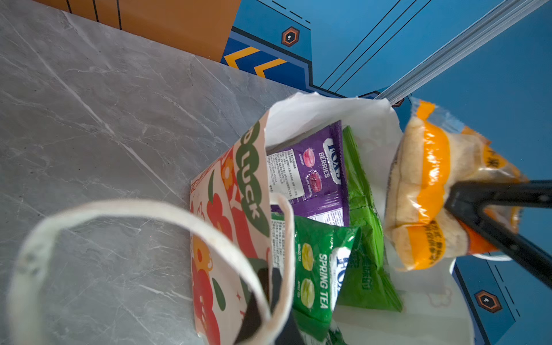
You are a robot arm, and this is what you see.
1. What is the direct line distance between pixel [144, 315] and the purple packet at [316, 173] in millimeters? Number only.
273
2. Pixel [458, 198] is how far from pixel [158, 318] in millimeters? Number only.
334
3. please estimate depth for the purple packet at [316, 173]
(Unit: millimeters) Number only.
192
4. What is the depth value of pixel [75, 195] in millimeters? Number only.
255
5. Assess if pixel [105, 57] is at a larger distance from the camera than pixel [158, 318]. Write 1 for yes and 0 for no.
1
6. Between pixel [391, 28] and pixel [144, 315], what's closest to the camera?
pixel [144, 315]
